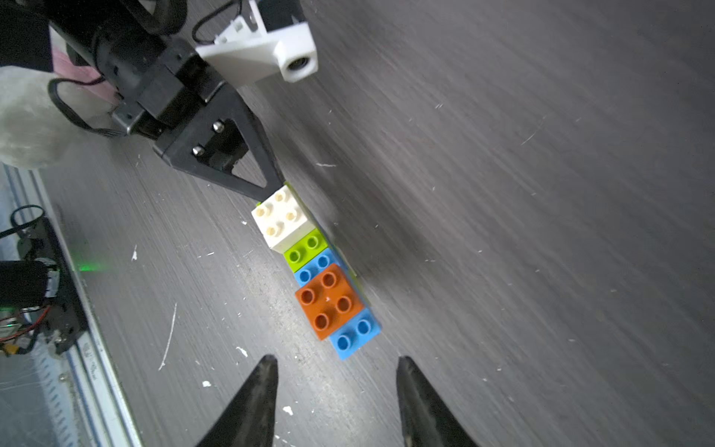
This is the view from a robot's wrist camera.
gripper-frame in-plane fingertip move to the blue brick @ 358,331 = 0.1 cm right and 3.5 cm down
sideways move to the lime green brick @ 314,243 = 3.0 cm left
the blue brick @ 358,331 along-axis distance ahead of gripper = 4.8 cm
